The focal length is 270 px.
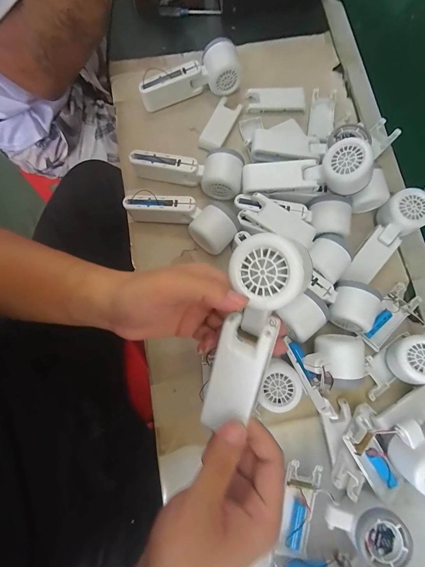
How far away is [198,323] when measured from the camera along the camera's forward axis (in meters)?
0.27

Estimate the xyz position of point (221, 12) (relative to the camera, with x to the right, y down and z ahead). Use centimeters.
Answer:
(1.7, -49.3, 49.2)

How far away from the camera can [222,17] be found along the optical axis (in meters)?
0.50

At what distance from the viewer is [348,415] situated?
0.35m

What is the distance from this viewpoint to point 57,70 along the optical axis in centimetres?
37.5

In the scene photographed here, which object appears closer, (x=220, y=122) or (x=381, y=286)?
(x=381, y=286)

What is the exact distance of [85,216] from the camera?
624 mm

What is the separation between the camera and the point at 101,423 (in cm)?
40.1

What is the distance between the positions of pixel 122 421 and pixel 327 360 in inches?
12.15

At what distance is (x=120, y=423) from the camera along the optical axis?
40.5 centimetres

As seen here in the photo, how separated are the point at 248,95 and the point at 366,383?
49.4 cm

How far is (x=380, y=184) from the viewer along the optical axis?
15.02 inches

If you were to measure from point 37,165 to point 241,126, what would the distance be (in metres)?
0.51

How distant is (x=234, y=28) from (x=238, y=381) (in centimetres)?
62.1

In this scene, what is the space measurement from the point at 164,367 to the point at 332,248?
0.28m

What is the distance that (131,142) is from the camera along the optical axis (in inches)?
17.94

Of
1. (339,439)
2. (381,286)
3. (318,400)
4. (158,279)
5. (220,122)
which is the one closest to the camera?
(158,279)

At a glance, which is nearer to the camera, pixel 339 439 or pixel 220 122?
pixel 339 439

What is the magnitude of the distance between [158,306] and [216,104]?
1.346 feet

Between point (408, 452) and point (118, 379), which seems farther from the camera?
point (118, 379)

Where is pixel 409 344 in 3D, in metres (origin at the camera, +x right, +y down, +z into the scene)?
(0.247, 0.076, 0.339)

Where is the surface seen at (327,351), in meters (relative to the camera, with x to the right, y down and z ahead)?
(0.140, 0.082, 0.327)

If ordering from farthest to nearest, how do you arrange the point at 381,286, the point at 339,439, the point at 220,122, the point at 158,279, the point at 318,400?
the point at 220,122 > the point at 381,286 > the point at 339,439 > the point at 318,400 > the point at 158,279
